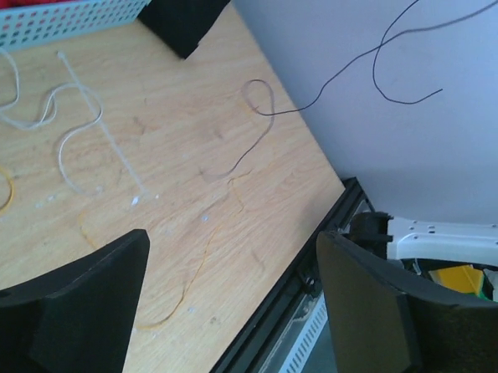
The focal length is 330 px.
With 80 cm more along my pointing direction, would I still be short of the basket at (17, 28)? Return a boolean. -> false
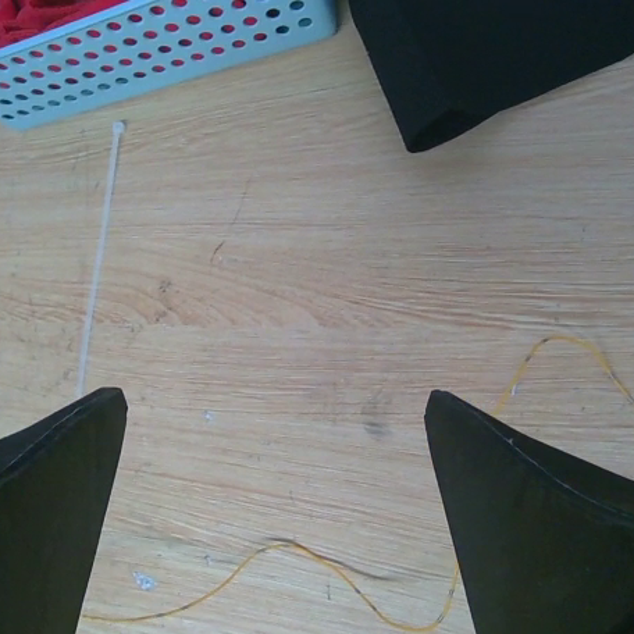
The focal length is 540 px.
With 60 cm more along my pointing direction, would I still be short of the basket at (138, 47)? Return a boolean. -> false
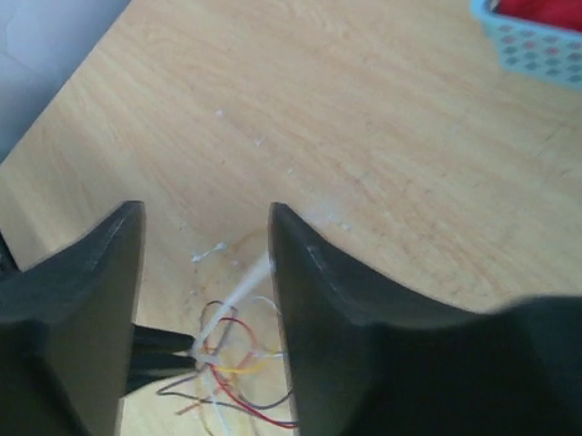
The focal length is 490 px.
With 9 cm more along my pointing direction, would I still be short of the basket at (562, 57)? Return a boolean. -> true
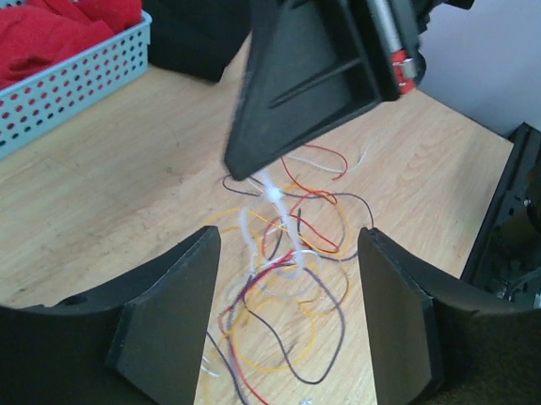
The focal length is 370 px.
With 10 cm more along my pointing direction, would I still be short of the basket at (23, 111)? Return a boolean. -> true
